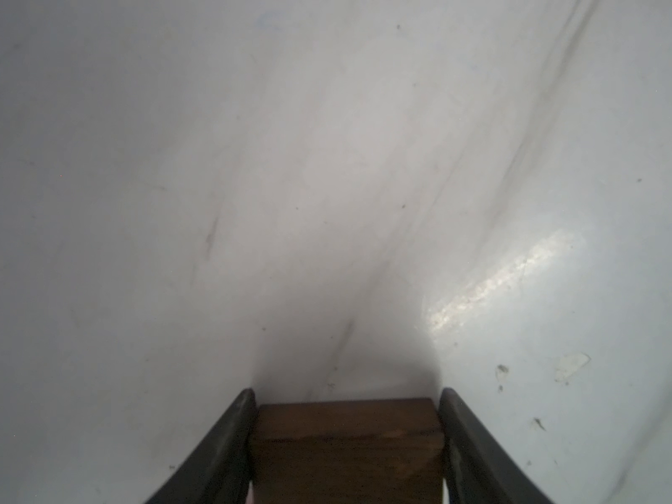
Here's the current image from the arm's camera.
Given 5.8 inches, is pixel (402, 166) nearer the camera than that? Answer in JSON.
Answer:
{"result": true}
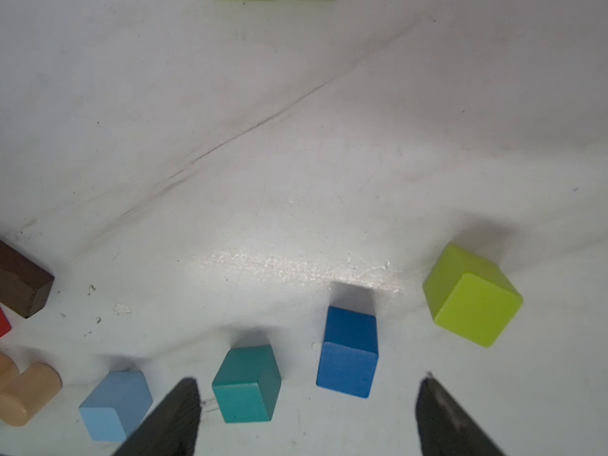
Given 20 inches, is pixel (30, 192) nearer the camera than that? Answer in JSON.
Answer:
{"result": true}
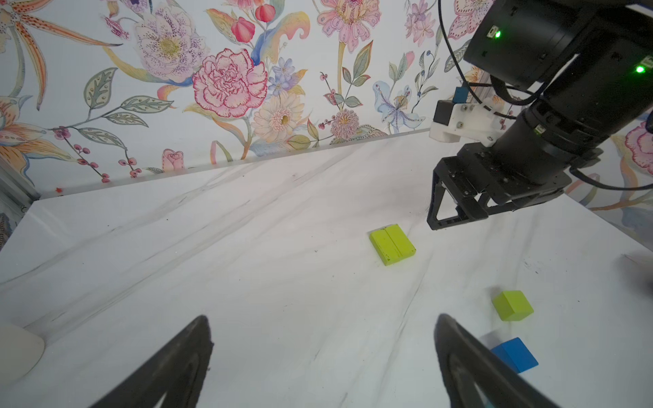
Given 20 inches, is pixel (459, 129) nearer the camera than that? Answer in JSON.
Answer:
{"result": true}
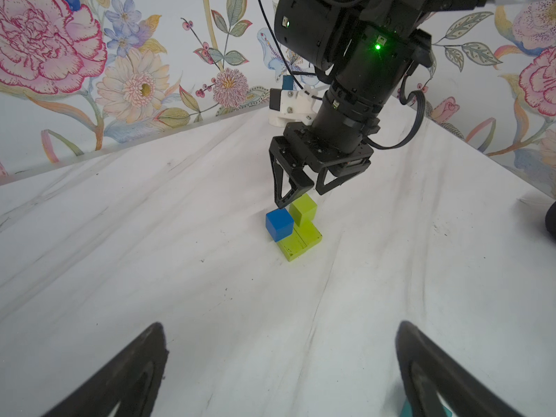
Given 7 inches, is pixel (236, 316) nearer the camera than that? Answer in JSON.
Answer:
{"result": false}
